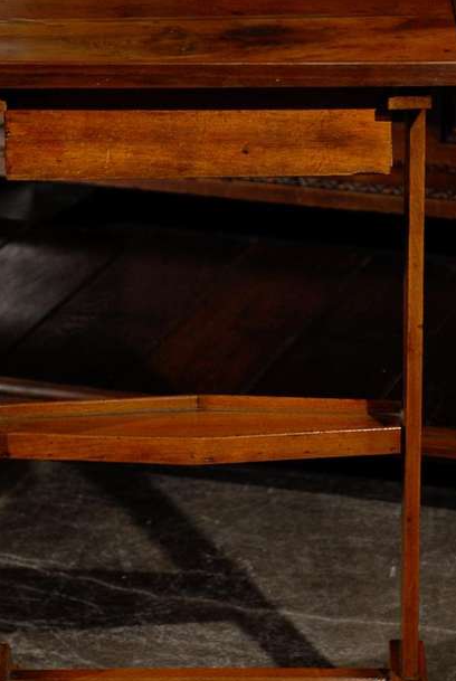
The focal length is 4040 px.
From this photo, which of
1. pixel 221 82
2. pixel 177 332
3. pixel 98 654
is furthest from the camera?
pixel 177 332

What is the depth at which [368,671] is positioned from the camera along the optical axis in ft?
15.3

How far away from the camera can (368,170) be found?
13.8 feet

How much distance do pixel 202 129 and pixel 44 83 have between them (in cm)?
20

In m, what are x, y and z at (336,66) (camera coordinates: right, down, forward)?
(0.11, -0.27, 4.05)

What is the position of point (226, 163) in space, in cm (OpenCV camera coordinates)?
(0, -18, 418)

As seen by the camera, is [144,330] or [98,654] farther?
[144,330]

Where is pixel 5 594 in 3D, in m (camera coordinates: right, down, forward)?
(-0.30, 0.35, 5.51)

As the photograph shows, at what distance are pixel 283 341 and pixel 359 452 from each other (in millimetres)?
2205

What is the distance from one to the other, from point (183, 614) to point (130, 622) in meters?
0.08

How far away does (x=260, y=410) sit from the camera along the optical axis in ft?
15.0

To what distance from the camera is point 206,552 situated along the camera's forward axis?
5.71m

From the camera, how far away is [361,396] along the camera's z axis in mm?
6308

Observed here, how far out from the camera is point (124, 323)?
6826mm

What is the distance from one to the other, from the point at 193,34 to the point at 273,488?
6.30 feet

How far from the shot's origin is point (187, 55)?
4133 mm

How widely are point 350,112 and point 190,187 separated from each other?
305cm

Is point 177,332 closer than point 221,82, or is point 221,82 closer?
point 221,82

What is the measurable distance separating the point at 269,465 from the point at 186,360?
33 cm

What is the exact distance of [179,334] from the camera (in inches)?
264

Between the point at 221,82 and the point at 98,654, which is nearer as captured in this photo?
the point at 221,82

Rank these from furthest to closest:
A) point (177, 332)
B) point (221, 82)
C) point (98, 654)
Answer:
1. point (177, 332)
2. point (98, 654)
3. point (221, 82)

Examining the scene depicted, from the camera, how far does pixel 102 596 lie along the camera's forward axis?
5.48 metres
